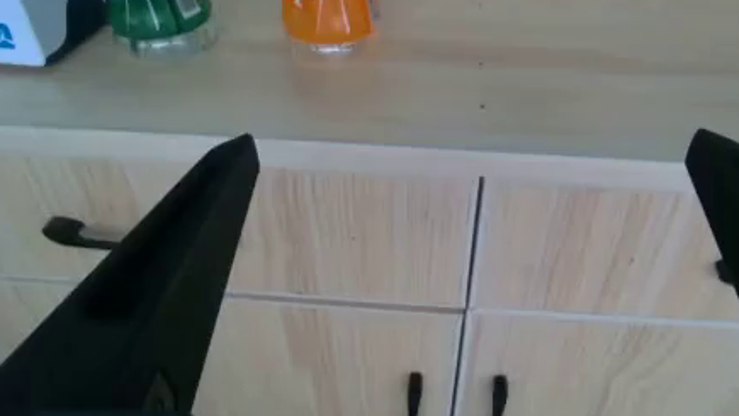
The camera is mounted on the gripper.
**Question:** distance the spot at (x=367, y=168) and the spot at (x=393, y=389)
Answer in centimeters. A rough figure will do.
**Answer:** About 30 cm

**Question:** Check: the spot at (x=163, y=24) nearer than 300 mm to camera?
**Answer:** No

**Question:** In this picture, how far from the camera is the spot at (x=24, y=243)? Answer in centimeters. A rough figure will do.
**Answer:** About 43 cm

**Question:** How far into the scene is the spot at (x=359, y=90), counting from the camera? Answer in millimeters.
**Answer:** About 361 mm

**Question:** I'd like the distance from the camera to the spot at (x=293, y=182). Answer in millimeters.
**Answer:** About 340 mm

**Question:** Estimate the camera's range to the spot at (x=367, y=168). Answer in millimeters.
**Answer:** About 325 mm

